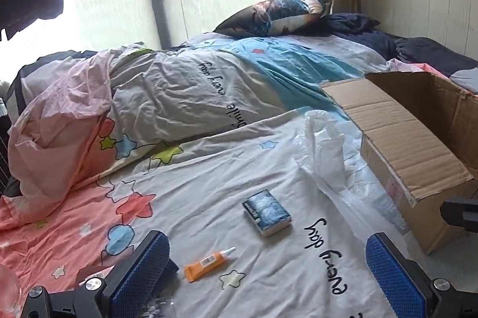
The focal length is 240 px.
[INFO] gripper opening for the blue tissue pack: 4.4 centimeters.
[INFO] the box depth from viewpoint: 21.8 centimeters.
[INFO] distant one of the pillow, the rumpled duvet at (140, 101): The pillow.
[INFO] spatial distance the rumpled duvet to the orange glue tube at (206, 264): 39.3 centimeters.
